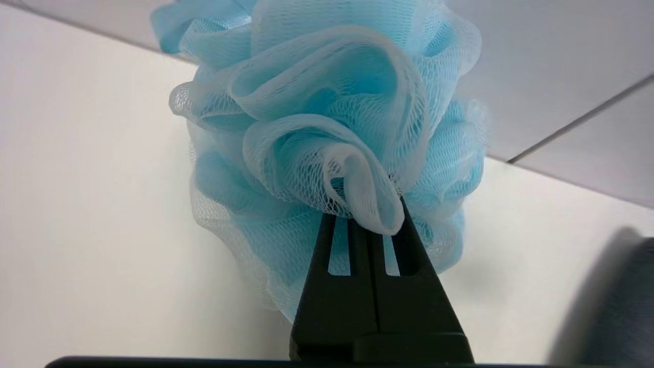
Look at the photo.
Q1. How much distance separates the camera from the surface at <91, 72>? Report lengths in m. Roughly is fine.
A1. 0.30

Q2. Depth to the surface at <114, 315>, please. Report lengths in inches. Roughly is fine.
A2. 9

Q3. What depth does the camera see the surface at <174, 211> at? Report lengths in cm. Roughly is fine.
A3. 26

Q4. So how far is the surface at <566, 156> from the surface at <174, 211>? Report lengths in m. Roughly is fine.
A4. 0.30

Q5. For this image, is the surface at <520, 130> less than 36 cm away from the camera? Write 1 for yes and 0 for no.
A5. 1

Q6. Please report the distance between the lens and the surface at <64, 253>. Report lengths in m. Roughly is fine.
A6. 0.25

